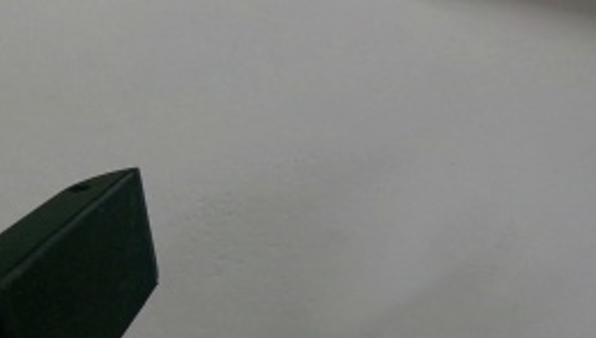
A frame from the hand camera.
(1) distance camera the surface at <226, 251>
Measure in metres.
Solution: 0.175
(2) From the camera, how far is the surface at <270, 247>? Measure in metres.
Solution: 0.175
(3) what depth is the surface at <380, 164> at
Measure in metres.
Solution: 0.196
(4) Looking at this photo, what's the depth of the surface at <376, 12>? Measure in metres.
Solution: 0.259
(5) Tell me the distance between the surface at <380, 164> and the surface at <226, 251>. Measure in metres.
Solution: 0.068
